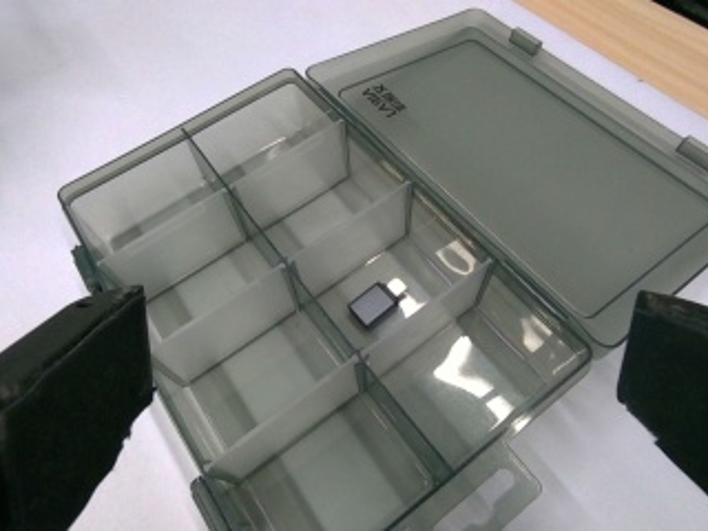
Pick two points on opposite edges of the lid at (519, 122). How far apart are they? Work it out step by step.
Actual size ≈ 19.8 cm
Endpoints: (418, 30), (690, 276)
Size in pixels = sqrt((690 - 418)^2 + (276 - 30)^2) = 367 px
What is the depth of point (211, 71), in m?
0.314
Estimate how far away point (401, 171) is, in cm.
20.9
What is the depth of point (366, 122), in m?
0.253
